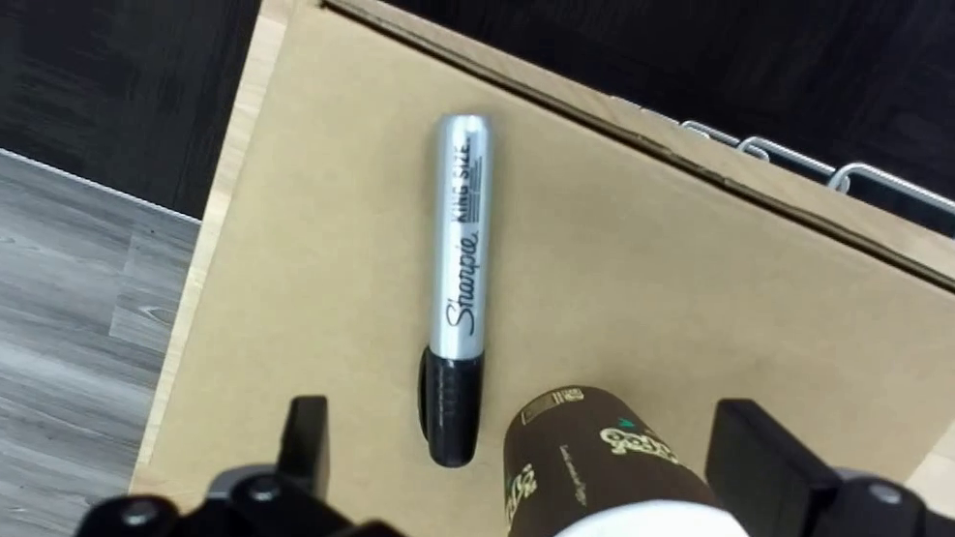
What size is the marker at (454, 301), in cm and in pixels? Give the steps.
Real span ≈ 13.7 cm
Opposite edges: (446, 465), (465, 116)
Span in pixels = √((465 − 446)² + (465 − 116)²) = 350 px
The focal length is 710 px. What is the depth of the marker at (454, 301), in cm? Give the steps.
Distance from the camera = focal length × real span ÷ span in pixels = 710 × 13.7 ÷ 350 = 27.8 cm
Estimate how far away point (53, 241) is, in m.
1.226
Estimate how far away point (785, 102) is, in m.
1.157
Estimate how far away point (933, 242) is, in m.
0.350
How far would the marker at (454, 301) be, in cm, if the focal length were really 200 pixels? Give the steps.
Distance from the camera = focal length × real span ÷ span in pixels = 200 × 13.7 ÷ 350 = 7.8 cm
